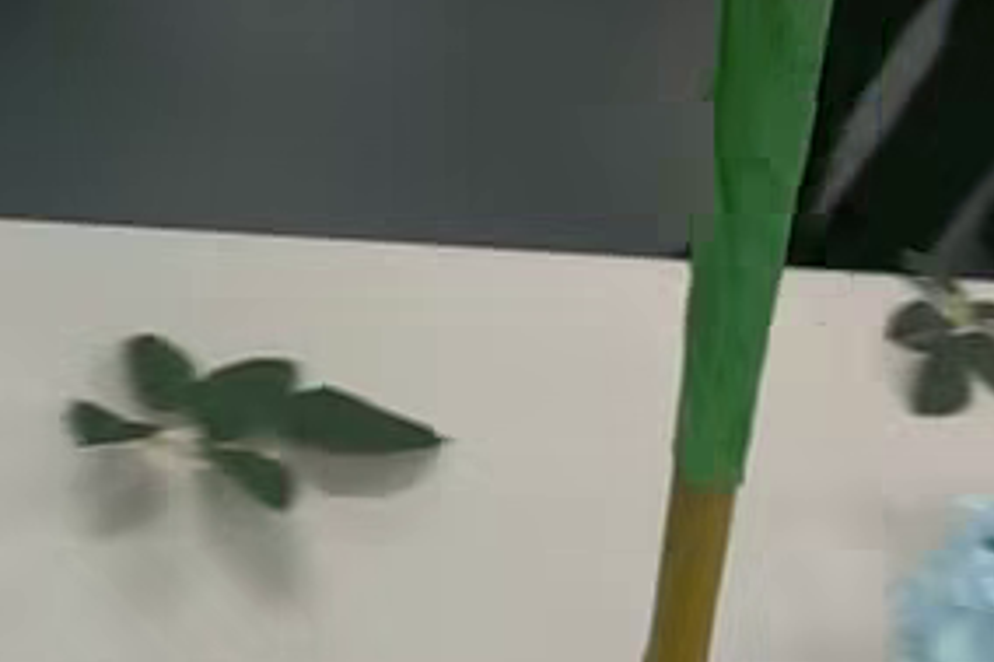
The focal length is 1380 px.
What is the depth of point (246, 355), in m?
0.540
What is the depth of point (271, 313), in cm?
56.2
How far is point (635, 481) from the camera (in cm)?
59.2
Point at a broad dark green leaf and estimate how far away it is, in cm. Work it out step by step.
Pixel: (323, 418)
Edges: (290, 410), (436, 446)
Span in pixels = √((436 − 290)² + (446 − 410)²) = 150 px
Actual span ≈ 6.0 cm
Depth = focal length × actual span / span in pixels = 1380 × 6.0 / 150 = 55.2 cm
